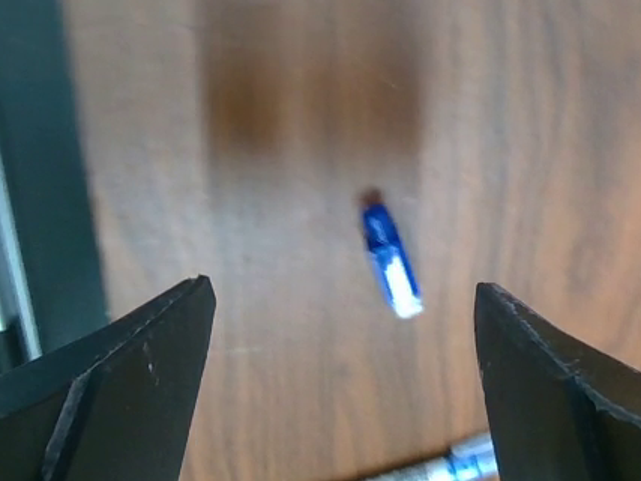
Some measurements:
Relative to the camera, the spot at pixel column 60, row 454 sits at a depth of 3 in.
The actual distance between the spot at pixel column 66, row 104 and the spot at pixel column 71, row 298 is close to 3 in.
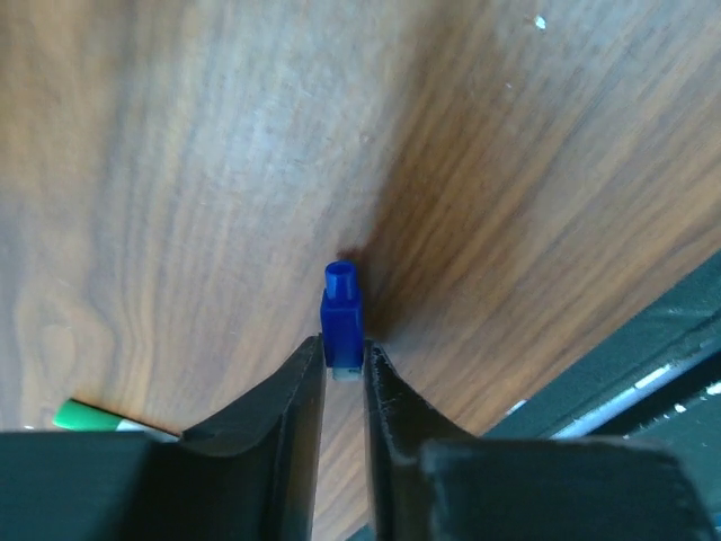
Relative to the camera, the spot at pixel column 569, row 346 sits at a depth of 5 in.
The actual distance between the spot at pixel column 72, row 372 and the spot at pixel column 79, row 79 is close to 6 in.
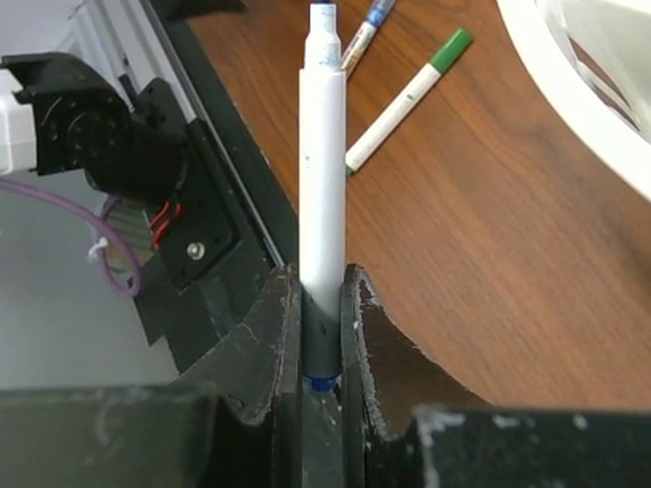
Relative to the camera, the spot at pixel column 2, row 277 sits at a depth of 25 in.
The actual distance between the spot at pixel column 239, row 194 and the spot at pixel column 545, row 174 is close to 9 in.
